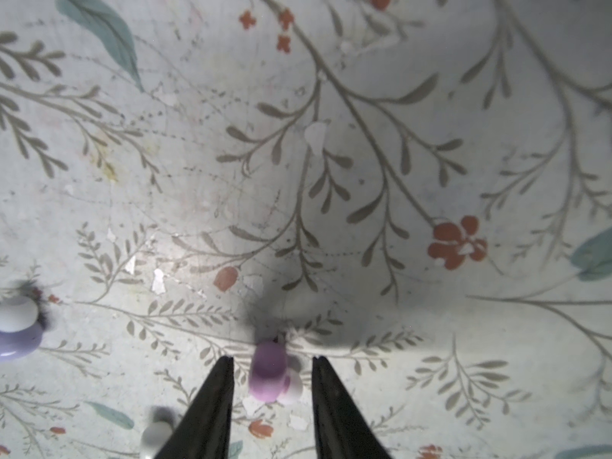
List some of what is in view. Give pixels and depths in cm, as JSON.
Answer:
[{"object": "loose pink earbud", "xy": [268, 375], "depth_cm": 9.4}, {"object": "lavender earbud", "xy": [8, 337], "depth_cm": 8.2}]

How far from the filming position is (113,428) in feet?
0.397

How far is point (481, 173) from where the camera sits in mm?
84

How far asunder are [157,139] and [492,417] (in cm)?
17.0

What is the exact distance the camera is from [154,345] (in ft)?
0.335

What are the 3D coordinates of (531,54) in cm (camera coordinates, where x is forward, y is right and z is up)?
(7.3, 5.7, 4.2)

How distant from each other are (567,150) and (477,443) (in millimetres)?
123

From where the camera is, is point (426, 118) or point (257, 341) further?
point (257, 341)

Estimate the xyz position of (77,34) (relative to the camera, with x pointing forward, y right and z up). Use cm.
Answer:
(6.2, -6.2, 5.0)

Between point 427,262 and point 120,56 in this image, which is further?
point 427,262

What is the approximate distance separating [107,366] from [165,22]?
12.8 cm

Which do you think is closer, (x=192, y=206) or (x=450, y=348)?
(x=192, y=206)

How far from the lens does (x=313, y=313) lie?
3.93 inches

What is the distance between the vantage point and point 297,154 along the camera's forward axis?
0.078 m

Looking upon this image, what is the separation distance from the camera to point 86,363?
0.343 ft

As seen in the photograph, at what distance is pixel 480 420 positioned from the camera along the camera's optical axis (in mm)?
125

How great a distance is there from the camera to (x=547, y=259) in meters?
0.096
